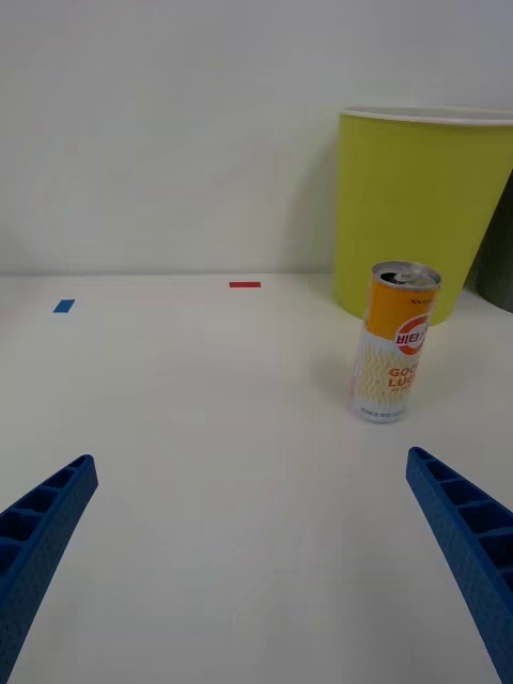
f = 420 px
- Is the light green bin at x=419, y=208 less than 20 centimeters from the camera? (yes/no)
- no
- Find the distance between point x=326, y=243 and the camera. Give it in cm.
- roughly 62.8 centimeters
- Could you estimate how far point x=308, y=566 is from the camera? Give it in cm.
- roughly 25.3 centimeters
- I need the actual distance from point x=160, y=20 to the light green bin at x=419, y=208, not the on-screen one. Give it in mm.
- roughly 356 millimeters
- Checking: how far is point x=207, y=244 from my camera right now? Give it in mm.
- roughly 619 millimeters
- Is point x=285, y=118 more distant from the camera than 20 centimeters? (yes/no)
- yes
